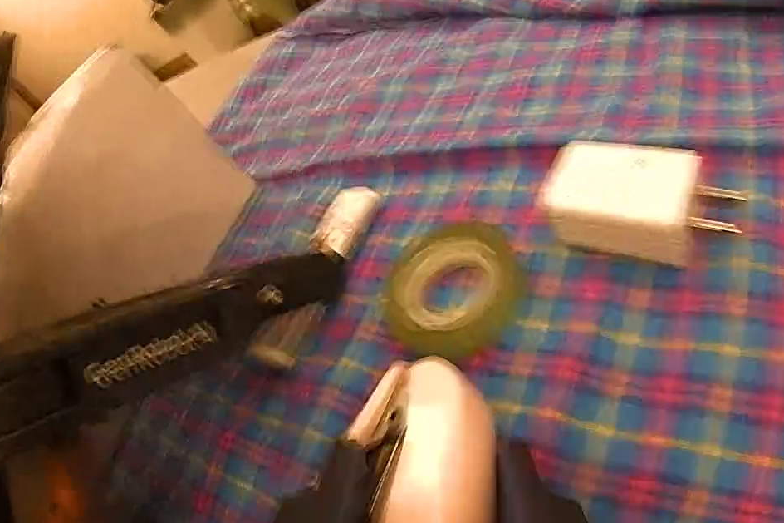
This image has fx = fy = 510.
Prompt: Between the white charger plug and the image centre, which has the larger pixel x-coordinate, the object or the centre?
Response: the object

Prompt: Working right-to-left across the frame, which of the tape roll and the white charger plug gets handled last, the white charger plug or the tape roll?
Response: the tape roll

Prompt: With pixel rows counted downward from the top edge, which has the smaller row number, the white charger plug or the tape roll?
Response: the white charger plug

